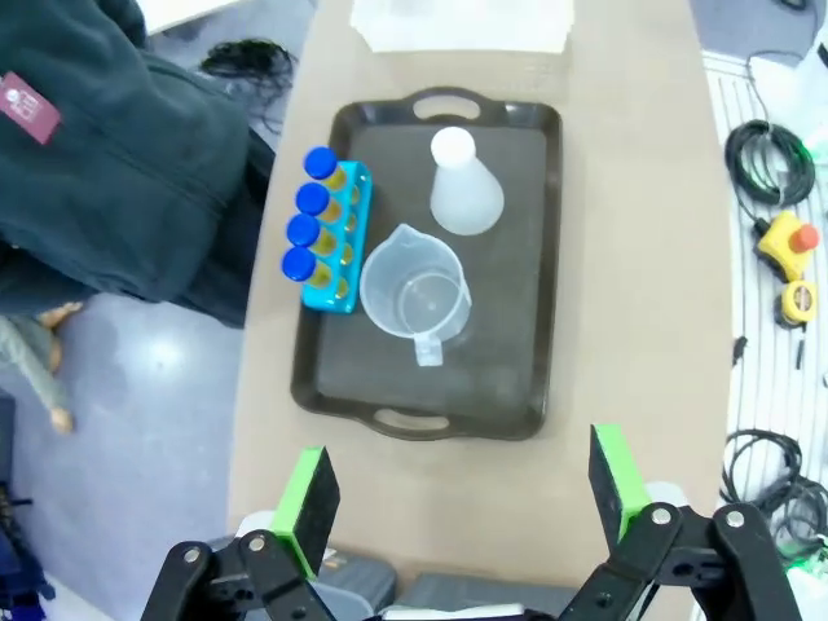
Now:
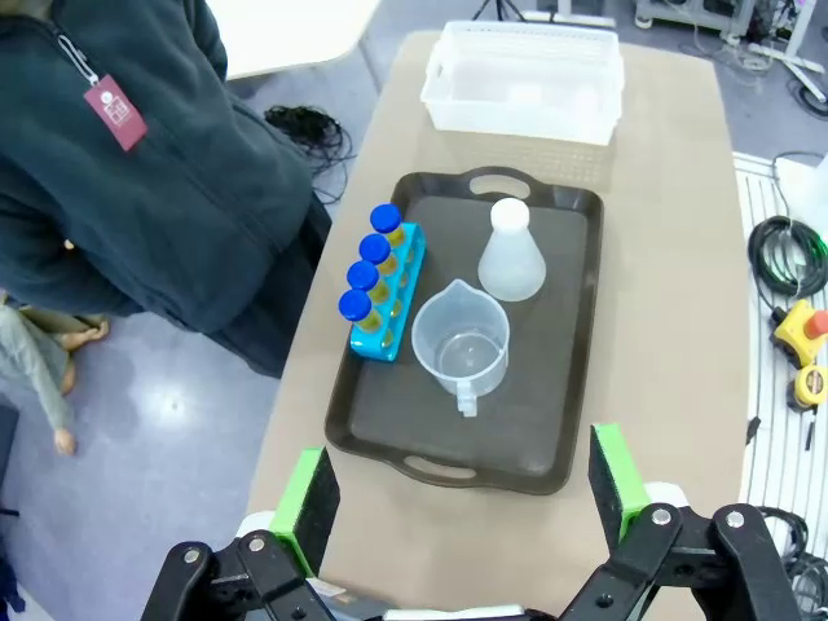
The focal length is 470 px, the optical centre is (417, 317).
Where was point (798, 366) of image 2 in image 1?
[785, 281]
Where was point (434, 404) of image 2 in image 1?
[398, 352]
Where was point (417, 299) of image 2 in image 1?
[369, 241]
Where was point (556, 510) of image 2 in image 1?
[535, 451]
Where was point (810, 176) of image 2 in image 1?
[789, 77]
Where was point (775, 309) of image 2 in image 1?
[757, 220]
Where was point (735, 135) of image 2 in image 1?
[702, 31]
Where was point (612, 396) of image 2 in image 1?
[585, 328]
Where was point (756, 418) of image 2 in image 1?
[742, 337]
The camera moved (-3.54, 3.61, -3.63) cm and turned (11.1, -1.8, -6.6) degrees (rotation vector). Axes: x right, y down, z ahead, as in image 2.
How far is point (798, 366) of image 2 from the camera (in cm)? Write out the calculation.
In image 1: (785, 281)
Lens distortion: too large to triangulate
Estimated depth ≈ 57.3 cm
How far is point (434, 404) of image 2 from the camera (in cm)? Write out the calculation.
In image 1: (398, 352)
Lens distortion: small
Corrected for the turn = (398, 352) rotated by (-11.1, 1.8, 6.6) degrees = (403, 444)
Parallax in y = 444 − 404 = 40 px
Pixels from centre = 444 − 317 = 127 px
Depth = (focal length × move down − pixels from centre × move ahead) / parallax = (470 × 3.61 − 127 × (-3.63)) / 40 = (1696.7 − (-461.01)) / 40 = 2157.71 / 40 = 53.9 cm
